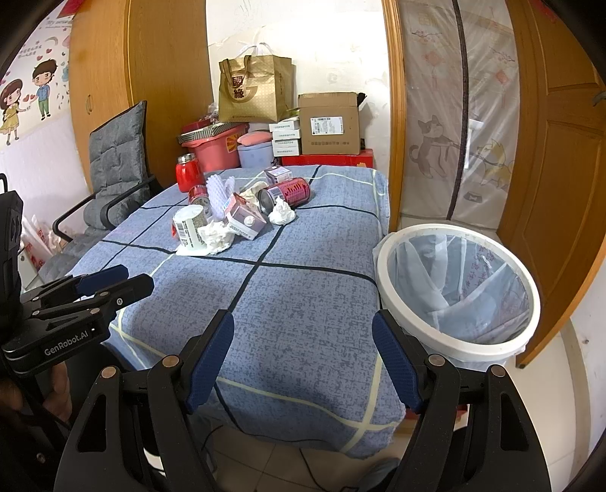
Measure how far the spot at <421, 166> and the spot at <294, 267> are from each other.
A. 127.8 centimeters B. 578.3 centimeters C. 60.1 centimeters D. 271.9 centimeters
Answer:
A
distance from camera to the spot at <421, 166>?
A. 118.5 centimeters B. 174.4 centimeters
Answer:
A
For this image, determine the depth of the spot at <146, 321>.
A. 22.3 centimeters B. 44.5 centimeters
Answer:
A
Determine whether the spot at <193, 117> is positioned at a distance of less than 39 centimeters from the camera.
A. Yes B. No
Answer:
B
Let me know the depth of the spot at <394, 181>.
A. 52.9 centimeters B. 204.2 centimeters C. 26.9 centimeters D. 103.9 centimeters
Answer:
D
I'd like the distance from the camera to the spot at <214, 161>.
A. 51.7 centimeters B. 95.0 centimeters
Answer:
B
